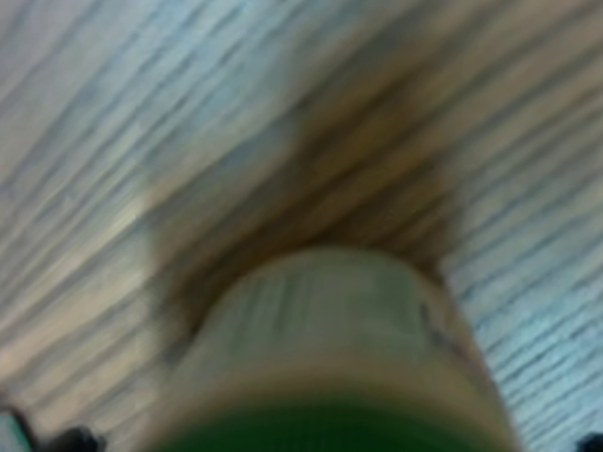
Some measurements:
(1) What's the range from the camera to point <101, 209>?
Solution: 13.1 cm or so.
(2) What's the distance from my viewpoint to point <70, 108>?
Solution: It's about 12.5 cm away.
(3) If I'm looking through this camera, how far away is point <75, 99>?
Solution: It's roughly 12.4 cm from the lens.
(4) what depth is point <579, 37> at
Solution: I'd estimate 11.1 cm.
